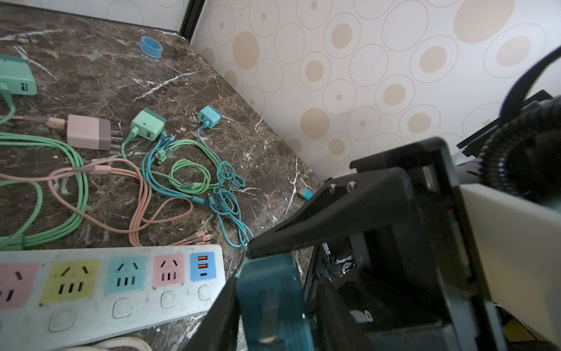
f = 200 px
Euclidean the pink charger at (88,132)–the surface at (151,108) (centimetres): 15
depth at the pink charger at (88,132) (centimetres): 27
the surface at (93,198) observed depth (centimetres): 26
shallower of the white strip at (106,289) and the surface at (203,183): white strip at (106,289)
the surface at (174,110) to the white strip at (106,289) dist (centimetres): 35
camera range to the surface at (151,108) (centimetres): 40
